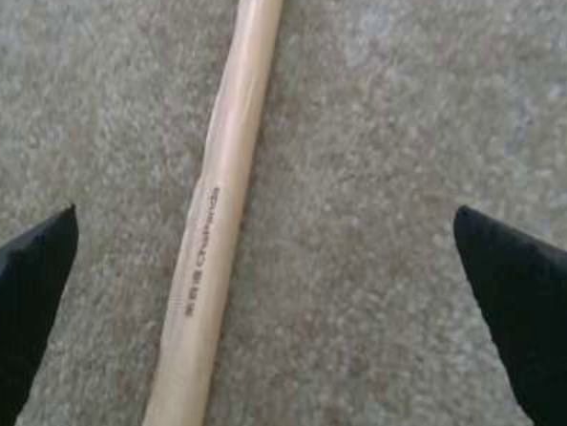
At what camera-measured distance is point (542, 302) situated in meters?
0.098

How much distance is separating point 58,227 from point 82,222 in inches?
2.36

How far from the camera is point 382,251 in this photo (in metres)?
0.166

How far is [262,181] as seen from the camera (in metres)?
0.172

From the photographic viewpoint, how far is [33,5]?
7.60 inches

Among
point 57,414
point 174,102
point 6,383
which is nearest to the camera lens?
point 6,383

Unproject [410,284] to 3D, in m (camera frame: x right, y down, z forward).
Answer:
(0.043, 0.018, 0.163)

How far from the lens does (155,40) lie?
0.189 m

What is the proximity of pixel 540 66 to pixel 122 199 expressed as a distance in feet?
0.543

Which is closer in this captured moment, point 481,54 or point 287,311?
point 287,311

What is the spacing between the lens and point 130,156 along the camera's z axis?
0.567ft

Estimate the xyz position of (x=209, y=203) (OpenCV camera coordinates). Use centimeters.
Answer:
(-2.6, -0.2, 15.9)

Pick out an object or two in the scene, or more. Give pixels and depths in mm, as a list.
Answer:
- wooden stick (219,198): 160 mm

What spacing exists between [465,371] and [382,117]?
0.074m

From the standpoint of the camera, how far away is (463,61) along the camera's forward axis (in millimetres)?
191

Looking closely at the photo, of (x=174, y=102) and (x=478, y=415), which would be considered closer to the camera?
(x=478, y=415)

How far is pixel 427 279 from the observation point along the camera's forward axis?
0.163 metres
